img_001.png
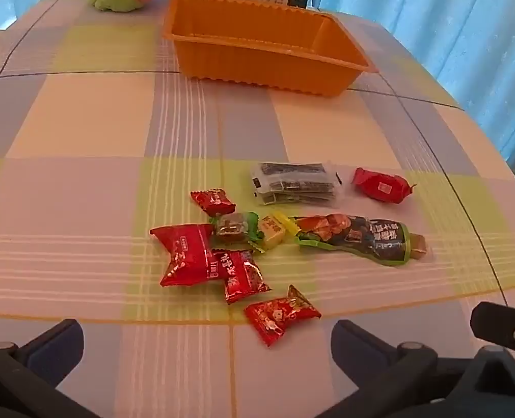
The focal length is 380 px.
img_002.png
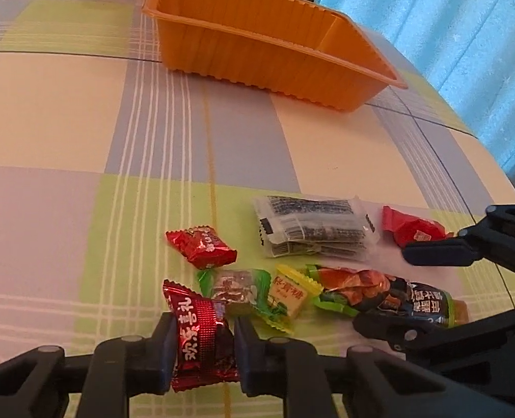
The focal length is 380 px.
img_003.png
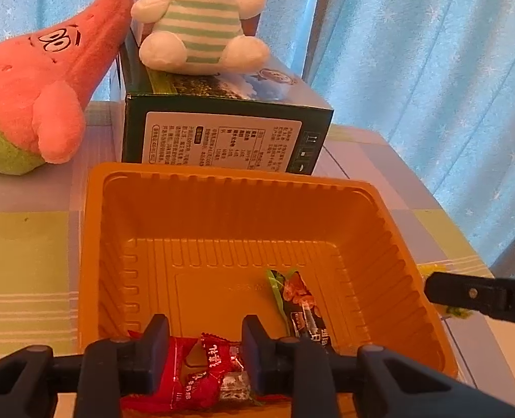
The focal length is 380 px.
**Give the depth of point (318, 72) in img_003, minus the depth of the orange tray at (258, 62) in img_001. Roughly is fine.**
26 centimetres.

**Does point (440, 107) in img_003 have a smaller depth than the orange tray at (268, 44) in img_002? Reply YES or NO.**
NO.

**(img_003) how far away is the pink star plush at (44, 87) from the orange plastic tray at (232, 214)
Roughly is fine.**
22 centimetres.

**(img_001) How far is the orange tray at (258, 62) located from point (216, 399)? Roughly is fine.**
37 centimetres.

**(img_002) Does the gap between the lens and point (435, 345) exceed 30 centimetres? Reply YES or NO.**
NO.

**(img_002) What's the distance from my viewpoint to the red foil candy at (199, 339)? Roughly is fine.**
14 centimetres.

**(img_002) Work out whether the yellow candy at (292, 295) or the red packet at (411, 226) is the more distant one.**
The red packet.

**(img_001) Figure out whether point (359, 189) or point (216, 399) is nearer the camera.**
Point (216, 399).

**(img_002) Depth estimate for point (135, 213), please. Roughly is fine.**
23 centimetres.

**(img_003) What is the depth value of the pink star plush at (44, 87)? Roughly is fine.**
32 centimetres.

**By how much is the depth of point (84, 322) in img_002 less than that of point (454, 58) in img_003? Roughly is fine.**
48 centimetres.

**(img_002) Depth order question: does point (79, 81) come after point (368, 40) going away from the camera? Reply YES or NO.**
NO.

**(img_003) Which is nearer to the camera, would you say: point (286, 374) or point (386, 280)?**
Point (286, 374).

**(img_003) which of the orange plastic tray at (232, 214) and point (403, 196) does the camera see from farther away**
Point (403, 196).

